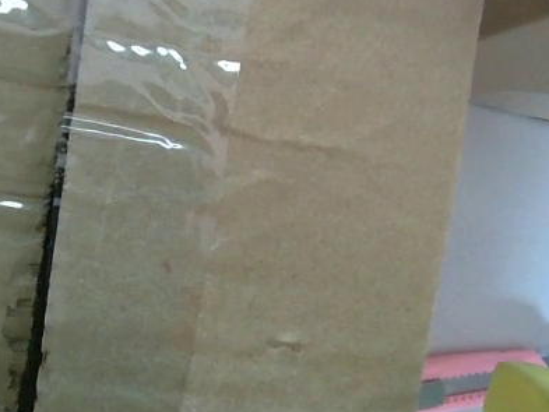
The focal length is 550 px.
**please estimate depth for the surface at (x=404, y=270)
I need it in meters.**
0.101

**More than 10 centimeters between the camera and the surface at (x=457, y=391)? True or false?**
True.

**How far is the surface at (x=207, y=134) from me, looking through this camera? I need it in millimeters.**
89

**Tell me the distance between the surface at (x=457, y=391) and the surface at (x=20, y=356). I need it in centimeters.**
25.8

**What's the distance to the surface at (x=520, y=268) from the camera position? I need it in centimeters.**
30.2

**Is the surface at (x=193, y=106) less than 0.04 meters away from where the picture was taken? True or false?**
False.

